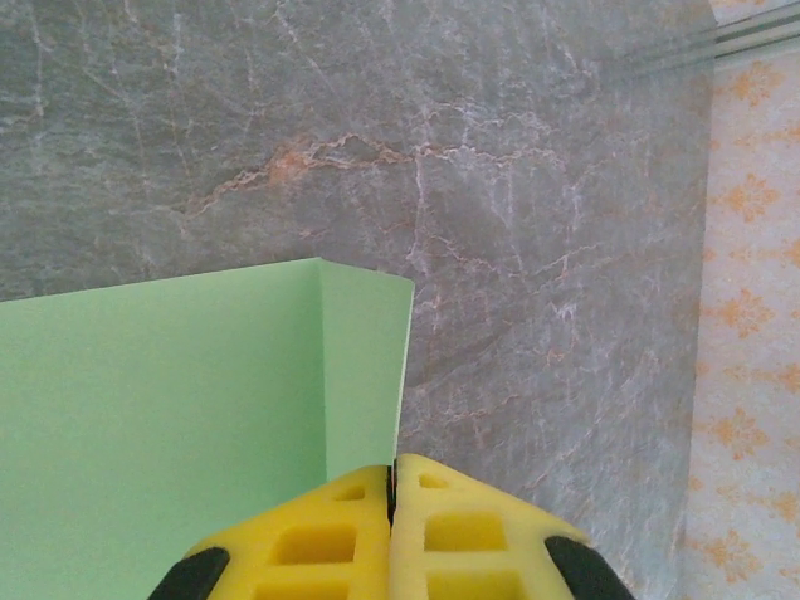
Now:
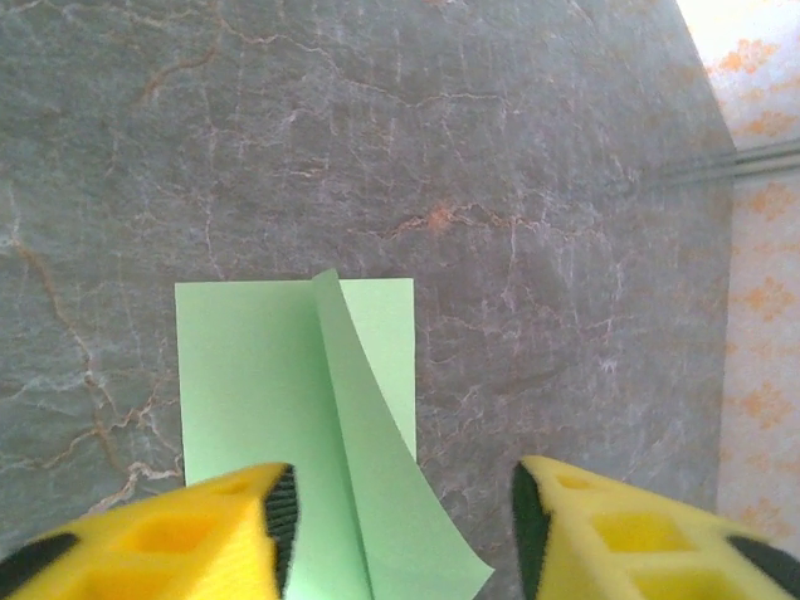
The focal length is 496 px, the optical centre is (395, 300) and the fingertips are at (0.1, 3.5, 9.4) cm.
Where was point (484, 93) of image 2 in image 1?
out of view
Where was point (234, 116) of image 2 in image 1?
out of view
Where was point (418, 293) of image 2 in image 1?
[262, 284]
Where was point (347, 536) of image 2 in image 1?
out of view
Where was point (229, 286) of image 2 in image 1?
out of view
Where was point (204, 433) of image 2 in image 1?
out of view
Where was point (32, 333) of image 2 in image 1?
out of view
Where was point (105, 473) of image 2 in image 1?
out of view
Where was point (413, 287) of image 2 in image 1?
[246, 278]
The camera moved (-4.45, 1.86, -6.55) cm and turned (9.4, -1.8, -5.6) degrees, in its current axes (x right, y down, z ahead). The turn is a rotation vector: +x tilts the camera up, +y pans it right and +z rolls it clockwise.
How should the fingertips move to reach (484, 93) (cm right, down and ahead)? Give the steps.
Same point in image 1: out of view, so can't triangulate
Depth by eye ~ 25.0 cm
Right of the camera = (x - centre x) * depth / focal length = (484 - 395) * 25.0 / 496 = 4.5 cm
Down from the camera = (y - centre y) * depth / focal length = (93 - 300) * 25.0 / 496 = -10.4 cm
Offset = (right, down, depth) - fingertips = (4.5, -10.4, 25.0) - (0.1, 3.5, 9.4) = (4.4, -13.9, 15.6) cm
Between the fingers? no
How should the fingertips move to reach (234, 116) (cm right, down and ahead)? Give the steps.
Same point in image 1: out of view, so can't triangulate
Depth by eye ~ 15.4 cm
Right of the camera = (x - centre x) * depth / focal length = (234 - 395) * 15.4 / 496 = -5.0 cm
Down from the camera = (y - centre y) * depth / focal length = (116 - 300) * 15.4 / 496 = -5.7 cm
Offset = (right, down, depth) - fingertips = (-5.0, -5.7, 15.4) - (0.1, 3.5, 9.4) = (-5.1, -9.2, 6.0) cm
Between the fingers? no
